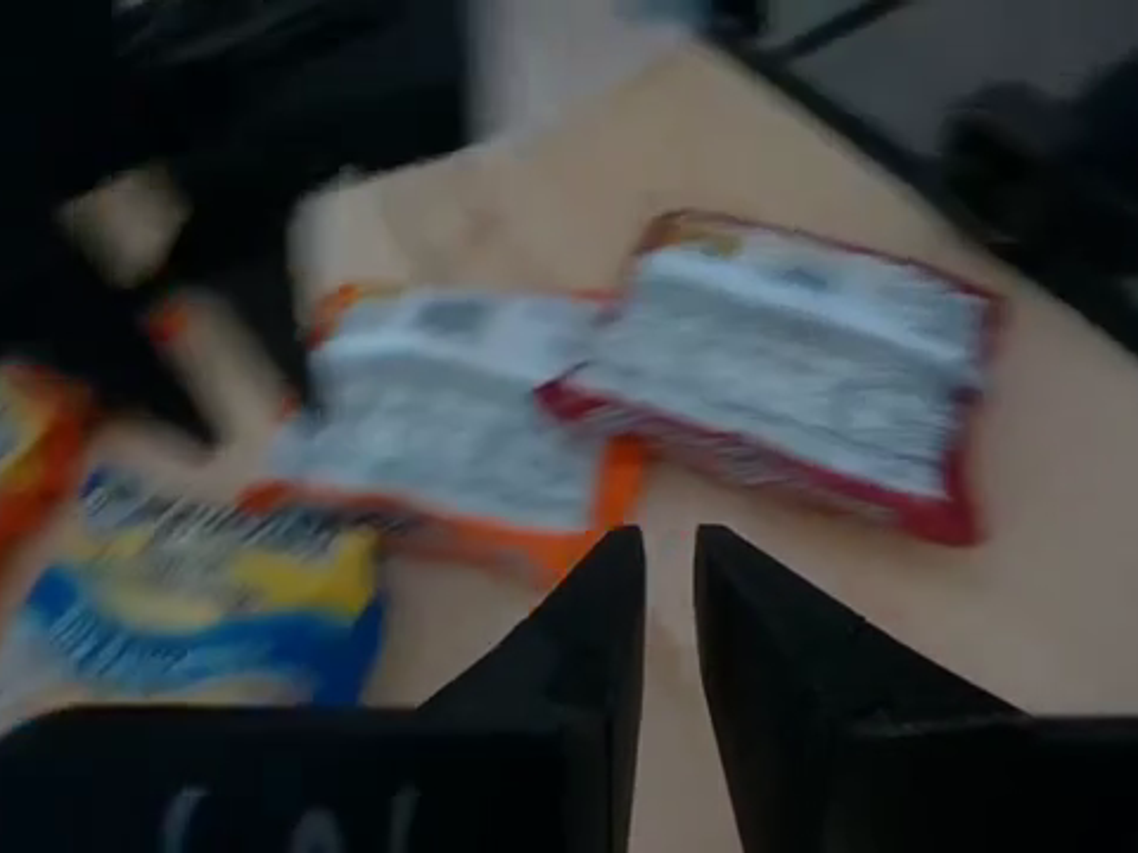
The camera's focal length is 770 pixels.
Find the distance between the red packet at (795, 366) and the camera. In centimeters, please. 26.0 cm
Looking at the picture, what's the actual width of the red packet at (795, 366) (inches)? 5.2 in
